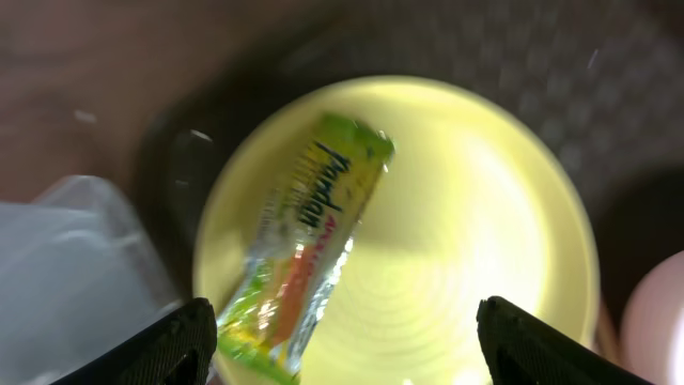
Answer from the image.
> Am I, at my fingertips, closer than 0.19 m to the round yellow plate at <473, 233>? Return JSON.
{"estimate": true}
